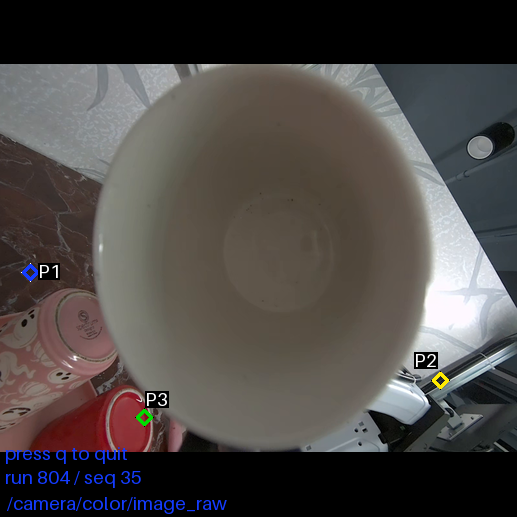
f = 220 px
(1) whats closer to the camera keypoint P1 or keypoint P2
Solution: Keypoint P1
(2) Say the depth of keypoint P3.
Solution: 259 mm
